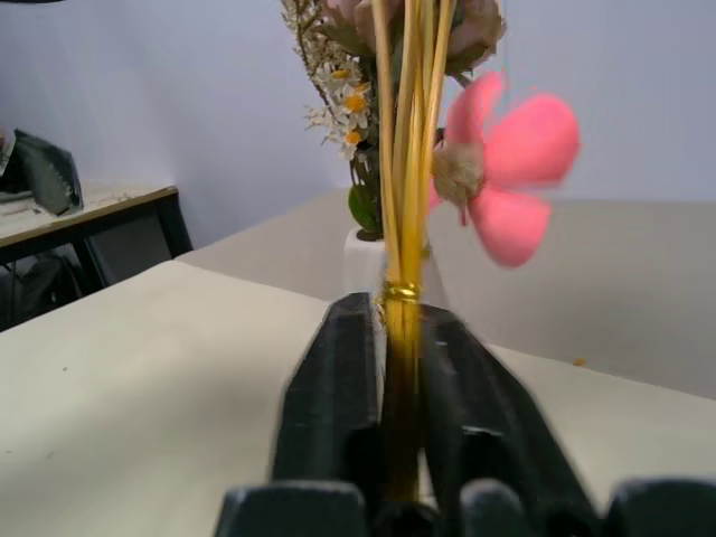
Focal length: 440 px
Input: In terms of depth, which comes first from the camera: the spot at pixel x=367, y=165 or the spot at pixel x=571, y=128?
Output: the spot at pixel x=571, y=128
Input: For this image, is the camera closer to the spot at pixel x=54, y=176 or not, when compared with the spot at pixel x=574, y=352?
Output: yes
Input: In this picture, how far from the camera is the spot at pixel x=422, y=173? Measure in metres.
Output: 0.091 m
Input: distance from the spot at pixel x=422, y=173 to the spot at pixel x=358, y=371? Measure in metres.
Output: 0.044 m
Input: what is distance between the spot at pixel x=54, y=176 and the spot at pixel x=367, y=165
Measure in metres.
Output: 0.123 m
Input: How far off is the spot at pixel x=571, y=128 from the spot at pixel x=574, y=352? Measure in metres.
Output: 0.286 m
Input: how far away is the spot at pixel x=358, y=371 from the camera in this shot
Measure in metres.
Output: 0.067 m
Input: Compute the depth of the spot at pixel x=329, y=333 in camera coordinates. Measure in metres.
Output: 0.079 m
